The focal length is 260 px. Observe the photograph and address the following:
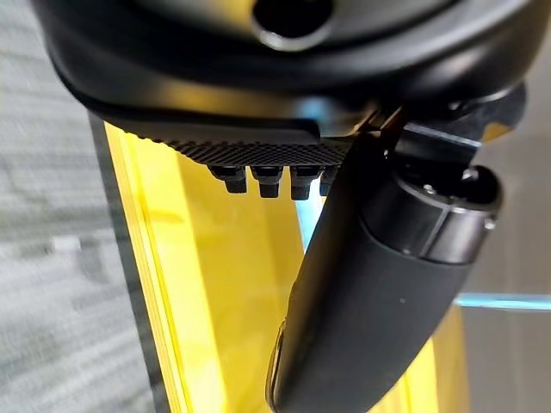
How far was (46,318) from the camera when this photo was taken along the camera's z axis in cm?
46.2

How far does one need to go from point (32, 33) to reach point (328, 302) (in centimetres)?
73.7

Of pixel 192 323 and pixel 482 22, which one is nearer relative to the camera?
pixel 482 22

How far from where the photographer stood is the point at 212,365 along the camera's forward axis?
0.491 m

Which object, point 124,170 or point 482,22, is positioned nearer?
point 482,22

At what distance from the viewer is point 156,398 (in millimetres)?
584

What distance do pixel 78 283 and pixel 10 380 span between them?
0.179m

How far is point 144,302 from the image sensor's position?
584 millimetres

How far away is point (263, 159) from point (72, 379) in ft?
2.111

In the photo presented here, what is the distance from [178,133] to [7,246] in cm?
58.6

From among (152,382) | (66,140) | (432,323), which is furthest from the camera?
(152,382)

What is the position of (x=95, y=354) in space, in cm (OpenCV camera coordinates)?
(-38.0, 27.2, 51.0)

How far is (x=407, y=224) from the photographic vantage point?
53 mm

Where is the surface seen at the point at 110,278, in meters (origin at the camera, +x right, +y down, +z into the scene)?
(-0.370, 0.129, 0.540)

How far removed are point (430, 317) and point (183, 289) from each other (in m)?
0.469

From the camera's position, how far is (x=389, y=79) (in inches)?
1.86

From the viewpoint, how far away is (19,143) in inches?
17.90

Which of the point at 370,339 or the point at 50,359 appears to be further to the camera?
the point at 50,359

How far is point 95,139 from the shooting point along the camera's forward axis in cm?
54.1

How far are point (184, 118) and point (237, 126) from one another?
12 millimetres

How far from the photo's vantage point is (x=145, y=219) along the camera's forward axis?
1.408ft

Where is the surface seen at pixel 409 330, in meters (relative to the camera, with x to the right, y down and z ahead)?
(0.029, 0.028, 0.063)

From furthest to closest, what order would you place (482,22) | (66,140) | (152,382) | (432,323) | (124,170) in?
(152,382) → (66,140) → (124,170) → (432,323) → (482,22)
